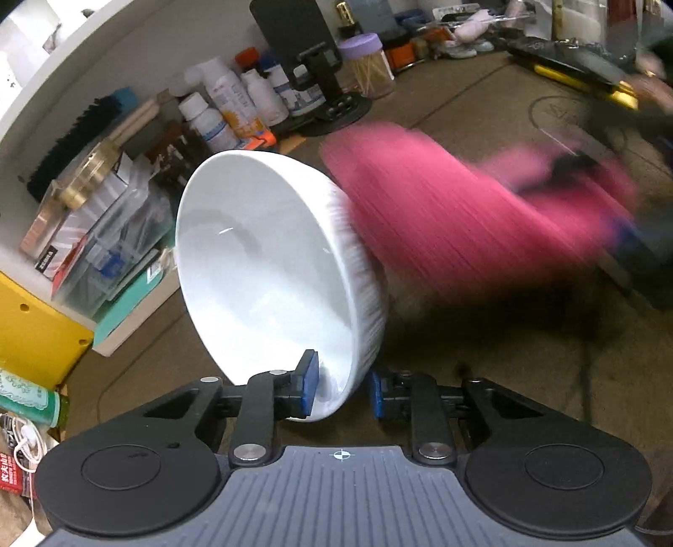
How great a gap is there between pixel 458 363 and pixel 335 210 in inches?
4.11

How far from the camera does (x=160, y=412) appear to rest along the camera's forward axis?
0.239 feet

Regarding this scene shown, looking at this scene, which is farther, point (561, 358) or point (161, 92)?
point (161, 92)

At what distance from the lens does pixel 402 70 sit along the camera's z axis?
1.085ft

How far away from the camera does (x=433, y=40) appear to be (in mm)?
310

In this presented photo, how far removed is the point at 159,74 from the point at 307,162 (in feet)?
0.835

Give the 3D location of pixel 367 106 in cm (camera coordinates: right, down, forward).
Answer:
(2.7, -19.7, 30.4)

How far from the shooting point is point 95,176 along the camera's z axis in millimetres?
207

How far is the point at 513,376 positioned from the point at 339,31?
472mm

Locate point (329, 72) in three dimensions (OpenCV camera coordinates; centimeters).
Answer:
(-1.4, -22.5, 27.4)

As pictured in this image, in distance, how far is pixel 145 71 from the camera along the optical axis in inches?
10.65

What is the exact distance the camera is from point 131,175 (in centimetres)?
24.4

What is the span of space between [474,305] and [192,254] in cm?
15.9

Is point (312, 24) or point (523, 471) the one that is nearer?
point (523, 471)

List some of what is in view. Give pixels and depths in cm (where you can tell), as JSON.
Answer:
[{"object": "yellow case", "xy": [30, 324]}, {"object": "brown table", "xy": [484, 349], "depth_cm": 15.0}, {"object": "black phone stand", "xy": [307, 55], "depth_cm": 25.1}, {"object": "pink-red towel", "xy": [442, 219]}, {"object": "purple-lidded jar", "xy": [366, 63], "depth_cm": 27.7}, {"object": "white ribbed bowl", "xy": [269, 269], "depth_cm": 16.2}]

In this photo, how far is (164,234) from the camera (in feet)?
0.902

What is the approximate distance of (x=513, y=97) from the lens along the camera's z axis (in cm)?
24.2

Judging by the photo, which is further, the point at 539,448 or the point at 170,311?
the point at 170,311
